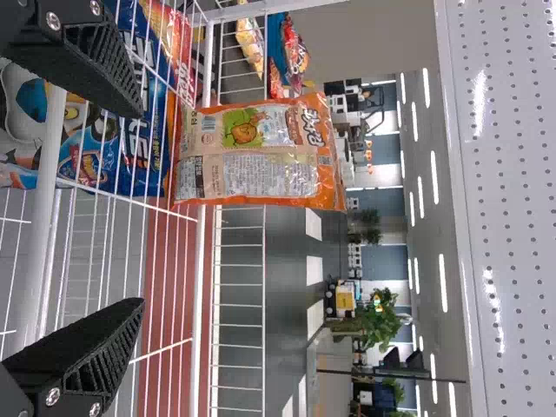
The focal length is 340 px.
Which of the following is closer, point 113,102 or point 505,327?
point 113,102

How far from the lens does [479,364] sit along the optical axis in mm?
368

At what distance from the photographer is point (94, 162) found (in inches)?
16.96

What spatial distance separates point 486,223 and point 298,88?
149.8cm

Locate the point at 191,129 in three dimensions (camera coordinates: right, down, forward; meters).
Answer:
(-0.112, -0.096, 0.426)

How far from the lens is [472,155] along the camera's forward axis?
0.412 meters

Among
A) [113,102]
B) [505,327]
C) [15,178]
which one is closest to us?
[113,102]

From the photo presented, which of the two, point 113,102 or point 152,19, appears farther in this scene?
point 152,19

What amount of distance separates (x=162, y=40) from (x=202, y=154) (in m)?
0.183

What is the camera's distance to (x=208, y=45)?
0.544 m

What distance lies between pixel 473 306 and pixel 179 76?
1.573ft

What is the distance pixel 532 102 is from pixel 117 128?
51.4 cm

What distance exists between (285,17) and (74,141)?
1.373 meters

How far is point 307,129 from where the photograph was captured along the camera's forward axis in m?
0.441

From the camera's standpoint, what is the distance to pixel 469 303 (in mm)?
382

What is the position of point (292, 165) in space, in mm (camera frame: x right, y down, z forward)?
(13, -51, 426)

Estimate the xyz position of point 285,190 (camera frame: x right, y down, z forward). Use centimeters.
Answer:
(0.4, -2.0, 42.7)

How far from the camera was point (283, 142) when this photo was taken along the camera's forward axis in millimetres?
427

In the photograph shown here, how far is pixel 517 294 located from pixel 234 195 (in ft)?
1.115

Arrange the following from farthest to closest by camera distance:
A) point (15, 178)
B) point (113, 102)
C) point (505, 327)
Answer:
point (15, 178)
point (505, 327)
point (113, 102)

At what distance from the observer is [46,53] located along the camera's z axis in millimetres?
104

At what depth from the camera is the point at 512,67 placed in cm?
42.2

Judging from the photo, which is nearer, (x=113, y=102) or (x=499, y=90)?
(x=113, y=102)
